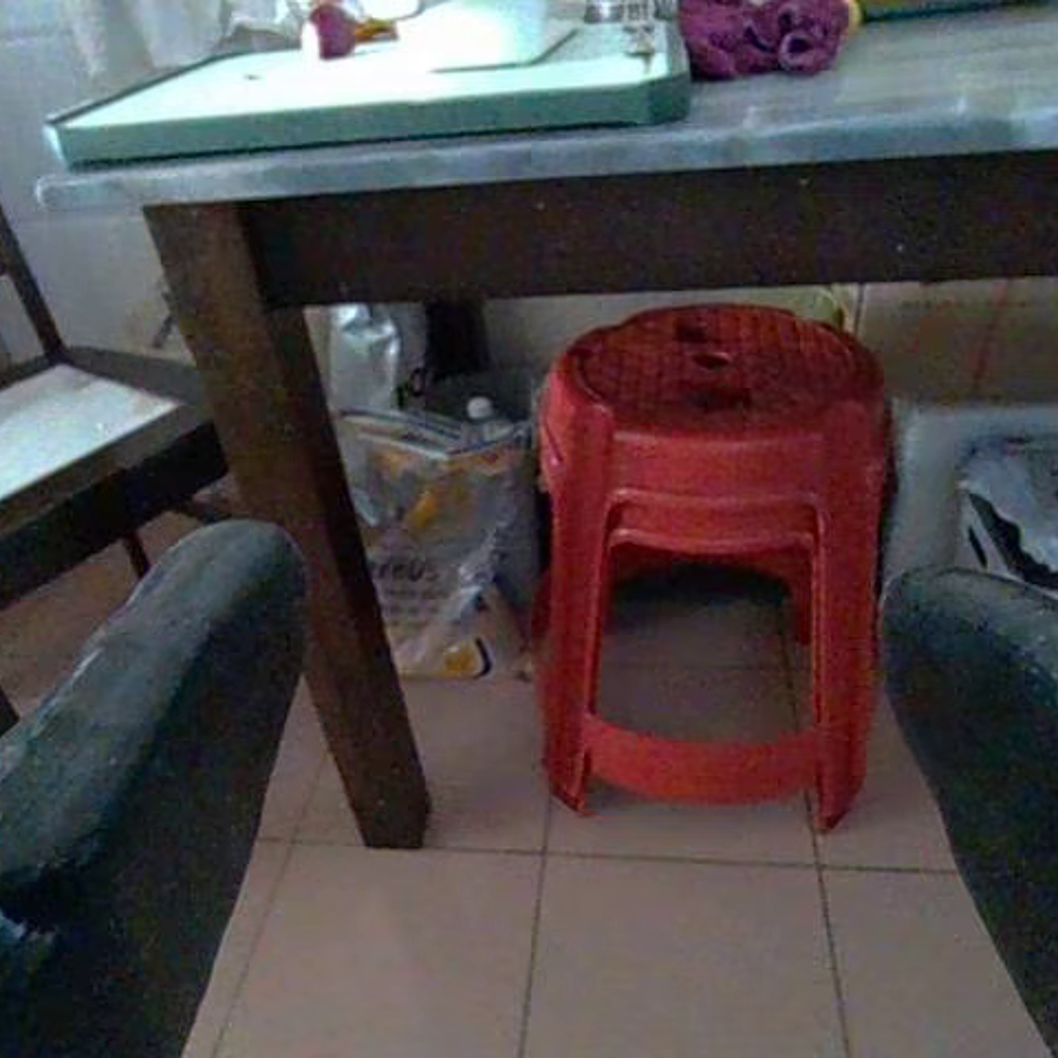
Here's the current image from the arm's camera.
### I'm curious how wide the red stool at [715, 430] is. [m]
About 0.28 metres across.

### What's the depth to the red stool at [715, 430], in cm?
About 71 centimetres.

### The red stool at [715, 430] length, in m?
around 0.48 metres

